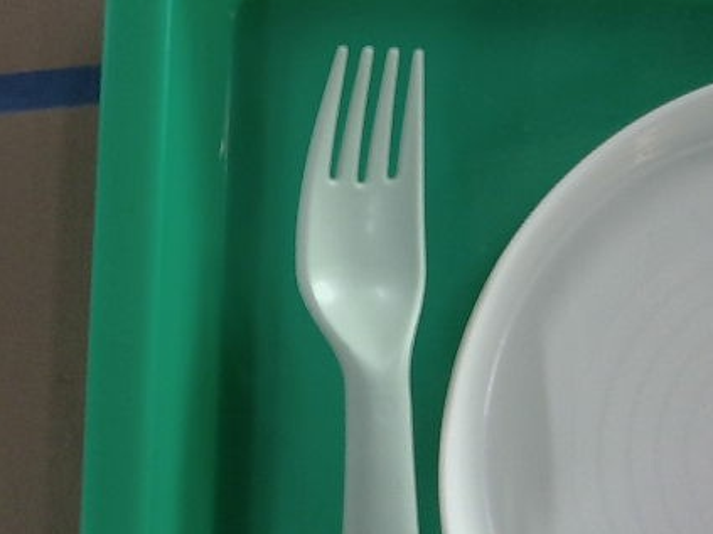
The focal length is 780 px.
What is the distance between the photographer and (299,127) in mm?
187

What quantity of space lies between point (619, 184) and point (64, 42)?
0.140m

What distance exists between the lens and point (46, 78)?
19.2cm

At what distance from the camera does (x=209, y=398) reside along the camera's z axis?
0.593 ft

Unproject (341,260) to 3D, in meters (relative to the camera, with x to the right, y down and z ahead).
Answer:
(-0.003, -0.001, 0.166)

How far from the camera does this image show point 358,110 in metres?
0.186

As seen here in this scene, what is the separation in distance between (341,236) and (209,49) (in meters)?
0.053

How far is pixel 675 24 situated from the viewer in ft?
0.633

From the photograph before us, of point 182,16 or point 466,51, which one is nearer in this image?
point 182,16

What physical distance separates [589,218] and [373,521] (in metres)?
0.085

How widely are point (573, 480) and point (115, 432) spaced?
104mm

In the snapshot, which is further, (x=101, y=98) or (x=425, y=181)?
(x=425, y=181)

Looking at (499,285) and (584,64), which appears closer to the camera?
(499,285)

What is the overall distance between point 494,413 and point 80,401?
0.332 ft

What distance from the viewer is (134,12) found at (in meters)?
0.156

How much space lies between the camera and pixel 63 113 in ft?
0.632

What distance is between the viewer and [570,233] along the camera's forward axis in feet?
0.598

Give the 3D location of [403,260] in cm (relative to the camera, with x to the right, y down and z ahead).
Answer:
(1.0, -0.2, 16.9)

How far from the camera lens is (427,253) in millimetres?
190

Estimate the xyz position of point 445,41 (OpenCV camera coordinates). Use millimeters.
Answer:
(22, -55, 189)

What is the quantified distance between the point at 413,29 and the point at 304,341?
80mm
